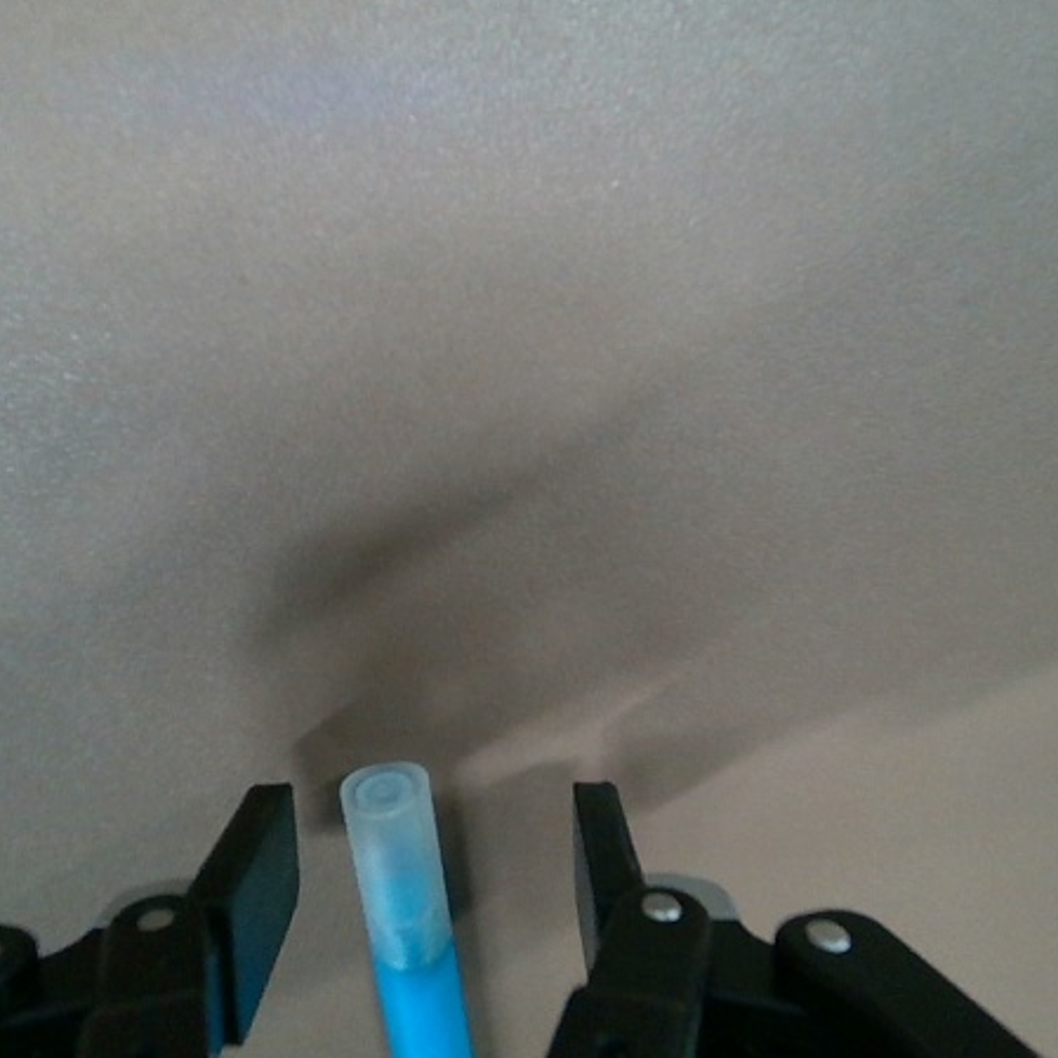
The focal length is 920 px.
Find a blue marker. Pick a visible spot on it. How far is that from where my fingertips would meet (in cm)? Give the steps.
Where the fingertips would meet: pixel (433, 828), depth ≈ 16.4 cm
Blue marker: pixel (385, 799), depth ≈ 15.8 cm
Forward = object depth - fingertip depth = 15.8 - 16.4 = -0.6 cm
Right of the fingertips ≈ -0.8 cm
Down from the fingertips ≈ -0.7 cm
Straight-line distance = sqrt(forward^2 + right^2 + down^2) = sqrt((-0.6)^2 + (-0.8)^2 + (-0.7)^2) = 1.2 cm
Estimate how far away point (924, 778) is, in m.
0.17
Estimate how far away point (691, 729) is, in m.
0.17
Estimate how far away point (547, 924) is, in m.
0.18
